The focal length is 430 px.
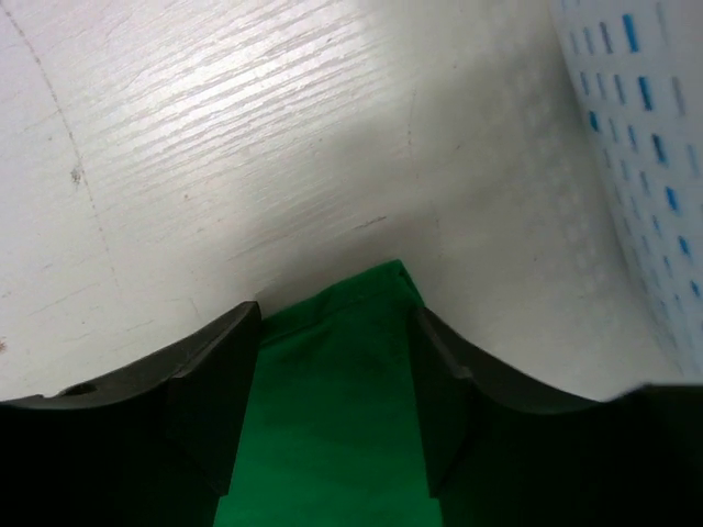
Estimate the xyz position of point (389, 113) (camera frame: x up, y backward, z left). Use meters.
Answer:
(0.049, -0.135, -0.012)

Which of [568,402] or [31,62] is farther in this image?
[31,62]

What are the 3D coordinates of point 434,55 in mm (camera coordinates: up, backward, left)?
(65, -130, -25)

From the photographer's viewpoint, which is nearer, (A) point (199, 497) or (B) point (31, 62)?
(A) point (199, 497)

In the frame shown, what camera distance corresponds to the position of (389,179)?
0.463 ft

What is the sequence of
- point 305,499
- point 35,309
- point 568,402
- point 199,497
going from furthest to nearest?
point 305,499 → point 35,309 → point 199,497 → point 568,402

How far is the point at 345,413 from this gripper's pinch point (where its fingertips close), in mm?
41

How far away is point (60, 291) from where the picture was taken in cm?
15.2

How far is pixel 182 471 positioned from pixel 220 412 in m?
0.023

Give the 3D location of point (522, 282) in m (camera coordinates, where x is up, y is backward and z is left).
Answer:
(-0.005, -0.153, -0.061)

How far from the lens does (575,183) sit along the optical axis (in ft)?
0.467

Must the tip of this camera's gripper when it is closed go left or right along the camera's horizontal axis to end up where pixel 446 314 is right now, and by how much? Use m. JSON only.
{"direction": "right", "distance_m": 0.041}

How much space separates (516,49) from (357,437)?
146 mm

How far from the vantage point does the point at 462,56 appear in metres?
0.130

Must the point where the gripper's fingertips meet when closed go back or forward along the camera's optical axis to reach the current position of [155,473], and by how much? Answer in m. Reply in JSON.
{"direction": "back", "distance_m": 0.078}

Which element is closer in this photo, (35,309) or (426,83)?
(426,83)

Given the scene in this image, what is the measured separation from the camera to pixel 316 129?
0.136 metres

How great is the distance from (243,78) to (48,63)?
0.059 meters

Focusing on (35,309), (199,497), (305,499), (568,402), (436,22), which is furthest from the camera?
(305,499)

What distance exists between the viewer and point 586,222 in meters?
0.146

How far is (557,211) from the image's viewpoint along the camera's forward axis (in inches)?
5.71

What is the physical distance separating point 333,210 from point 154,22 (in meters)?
0.077

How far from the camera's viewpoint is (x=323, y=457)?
0.559 feet

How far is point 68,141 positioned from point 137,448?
0.375 feet

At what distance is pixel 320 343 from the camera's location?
153 millimetres

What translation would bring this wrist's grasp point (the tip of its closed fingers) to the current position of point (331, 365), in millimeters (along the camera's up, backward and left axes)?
(-18, -7, 1)

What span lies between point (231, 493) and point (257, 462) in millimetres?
20
